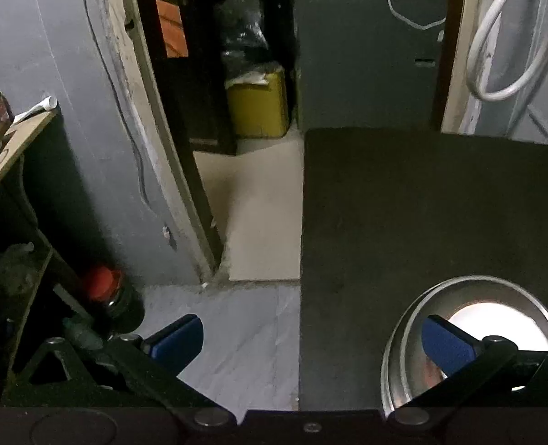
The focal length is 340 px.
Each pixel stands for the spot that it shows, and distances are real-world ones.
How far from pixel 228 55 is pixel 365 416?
5.161 ft

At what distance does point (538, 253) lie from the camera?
28.1 cm

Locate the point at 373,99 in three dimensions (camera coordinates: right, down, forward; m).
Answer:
(0.323, -0.413, 1.051)

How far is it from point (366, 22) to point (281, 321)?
0.972m

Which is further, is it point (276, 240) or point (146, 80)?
point (276, 240)

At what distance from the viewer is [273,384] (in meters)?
0.938

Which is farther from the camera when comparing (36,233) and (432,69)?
(432,69)

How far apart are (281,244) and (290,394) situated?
1.862ft

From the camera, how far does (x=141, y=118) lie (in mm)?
727

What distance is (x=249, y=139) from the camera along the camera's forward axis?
176.8cm

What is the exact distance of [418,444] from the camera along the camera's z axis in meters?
0.045

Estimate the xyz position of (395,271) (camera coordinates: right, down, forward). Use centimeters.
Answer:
(11.0, 4.4, 29.2)

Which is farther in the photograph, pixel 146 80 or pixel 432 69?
pixel 432 69

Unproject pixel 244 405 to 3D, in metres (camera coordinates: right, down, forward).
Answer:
(-0.098, 0.537, 0.900)

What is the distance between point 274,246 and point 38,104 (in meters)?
0.942

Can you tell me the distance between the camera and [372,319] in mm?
264

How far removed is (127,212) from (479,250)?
2.997 ft

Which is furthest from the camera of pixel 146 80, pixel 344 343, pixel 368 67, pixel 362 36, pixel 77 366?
pixel 368 67

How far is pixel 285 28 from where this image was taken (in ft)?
4.555

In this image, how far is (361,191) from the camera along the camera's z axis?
0.365 m

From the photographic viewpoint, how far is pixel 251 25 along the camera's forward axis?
55.17 inches

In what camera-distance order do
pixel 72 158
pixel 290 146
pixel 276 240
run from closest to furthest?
1. pixel 72 158
2. pixel 276 240
3. pixel 290 146

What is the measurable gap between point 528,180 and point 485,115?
37.3 centimetres
